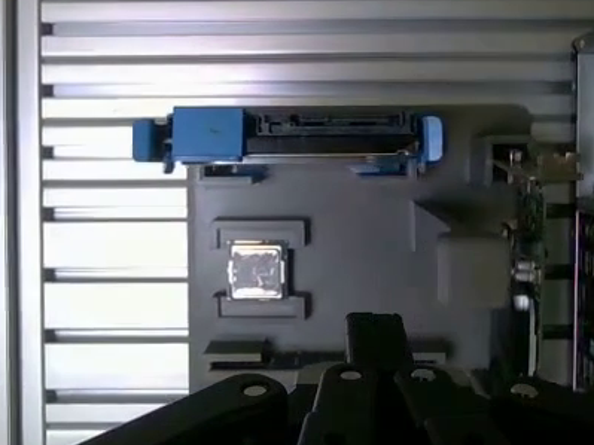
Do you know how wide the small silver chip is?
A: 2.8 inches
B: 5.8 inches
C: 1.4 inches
C: 1.4 inches
